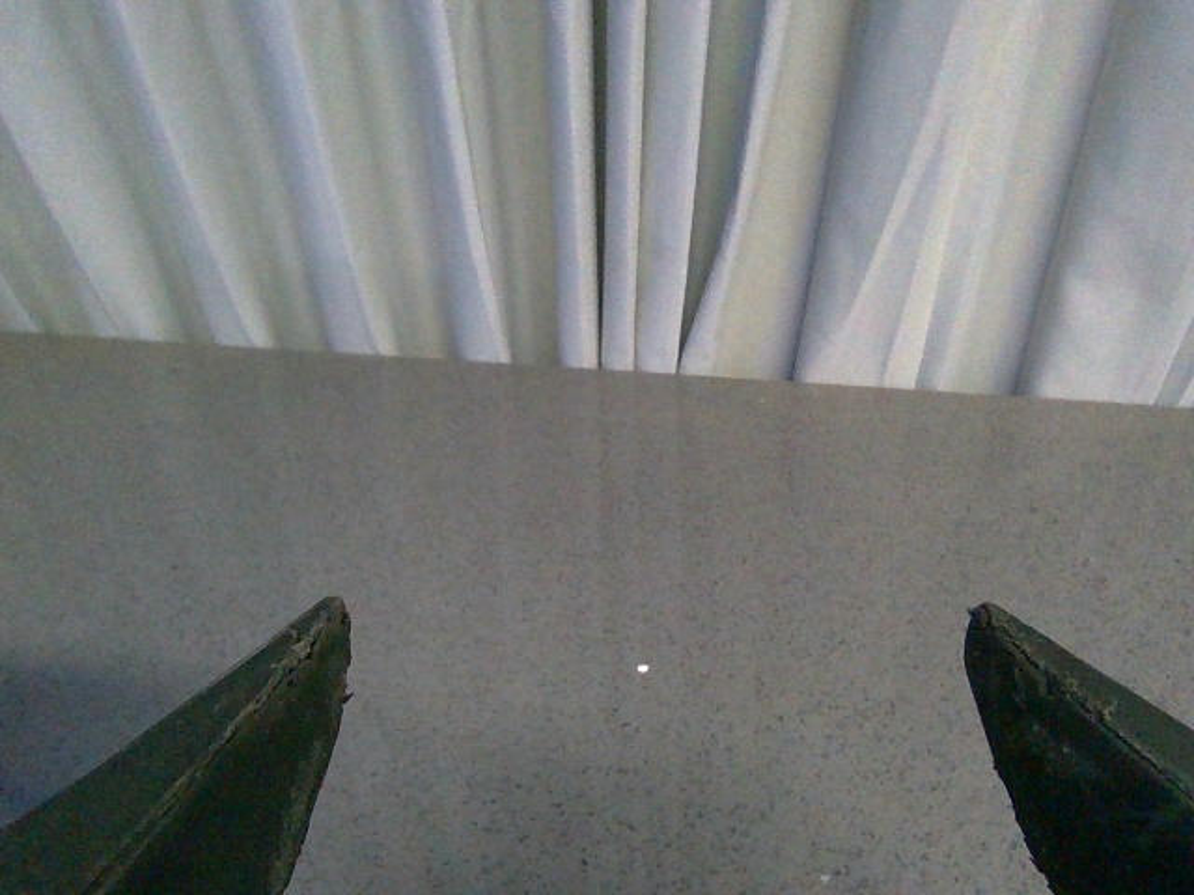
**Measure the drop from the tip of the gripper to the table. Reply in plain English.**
I'd estimate 23.3 cm.

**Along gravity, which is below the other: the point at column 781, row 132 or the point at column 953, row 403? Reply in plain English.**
The point at column 953, row 403 is lower.

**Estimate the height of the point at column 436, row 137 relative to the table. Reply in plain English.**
It's 20.5 cm up.

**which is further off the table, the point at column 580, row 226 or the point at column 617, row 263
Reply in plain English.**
It's the point at column 580, row 226.

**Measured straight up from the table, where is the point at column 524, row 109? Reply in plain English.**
It's 22.3 cm up.

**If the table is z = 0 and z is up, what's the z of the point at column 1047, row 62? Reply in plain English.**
Its height is 25.3 cm.

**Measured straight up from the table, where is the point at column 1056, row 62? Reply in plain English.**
Its height is 25.2 cm.

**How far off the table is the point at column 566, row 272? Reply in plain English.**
Its height is 9.2 cm.

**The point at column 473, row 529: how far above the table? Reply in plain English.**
Its height is 0.0 cm.

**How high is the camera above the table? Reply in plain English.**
It's 30.6 cm up.

